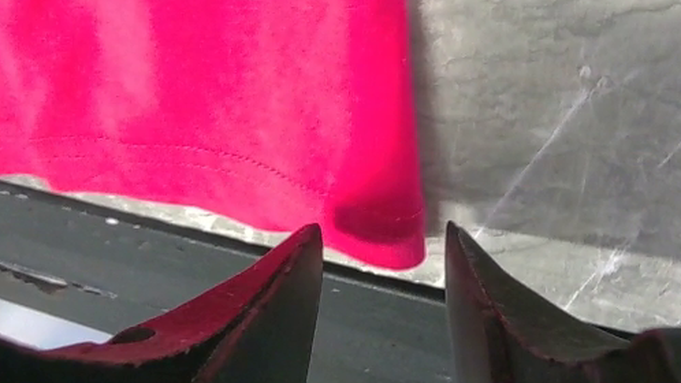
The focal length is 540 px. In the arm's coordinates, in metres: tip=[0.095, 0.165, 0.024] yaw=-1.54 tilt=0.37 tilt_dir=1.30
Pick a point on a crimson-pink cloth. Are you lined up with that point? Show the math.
Crimson-pink cloth: pixel (181, 33)
Going straight down, the gripper lands at: (387, 225)
Error right in the picture ≈ -0.057 m
Error up in the picture ≈ 0.048 m
Picture right, in the arm's axes = (cos(yaw), sin(yaw)) = (cos(-1.54), sin(-1.54)) = (0.031, -1.000)
Picture up, in the arm's axes = (-sin(yaw), cos(yaw)) = (1.000, 0.031)
Move = error right · picture right + error up · picture up = -0.057 · (0.031, -1.000) + 0.048 · (1.000, 0.031) = (0.046, 0.058) m
Target = tip + move = (0.095, 0.165) + (0.046, 0.058) = (0.141, 0.223) m
Length of the move = √(0.046² + 0.058²) = 0.074 m
Lined up (within 0.02 m)? 0.074 ≥ 0.02, so no
